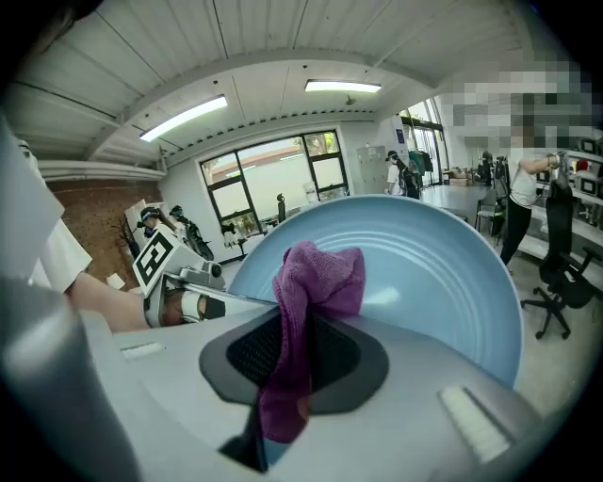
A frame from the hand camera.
**Question:** I need the actual distance from point (258,154) to point (285,164), not the on-screen one. Use meters.
**Answer:** It's about 0.68 m.

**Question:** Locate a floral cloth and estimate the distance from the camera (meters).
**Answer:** I don't see any floral cloth in this image.

**Question:** Find the distance between point (262,340) and the camera. Use meters.
**Answer:** 0.07 m, roughly.

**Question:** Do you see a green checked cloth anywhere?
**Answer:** no

